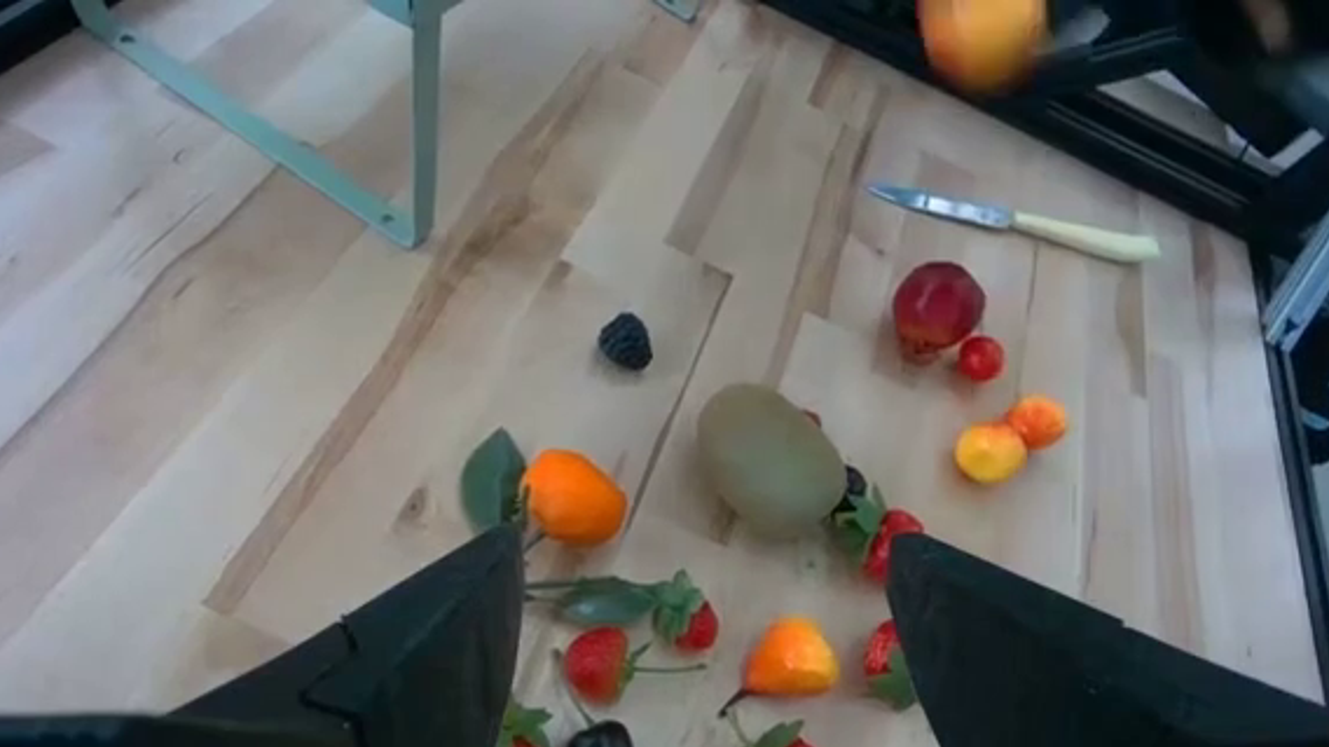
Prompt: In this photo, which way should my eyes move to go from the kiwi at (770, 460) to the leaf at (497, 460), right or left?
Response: left

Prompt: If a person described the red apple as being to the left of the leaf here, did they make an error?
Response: yes

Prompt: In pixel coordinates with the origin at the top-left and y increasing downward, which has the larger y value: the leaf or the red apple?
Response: the leaf

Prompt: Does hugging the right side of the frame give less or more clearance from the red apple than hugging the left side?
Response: less

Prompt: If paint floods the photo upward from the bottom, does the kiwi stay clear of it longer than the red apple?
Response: no

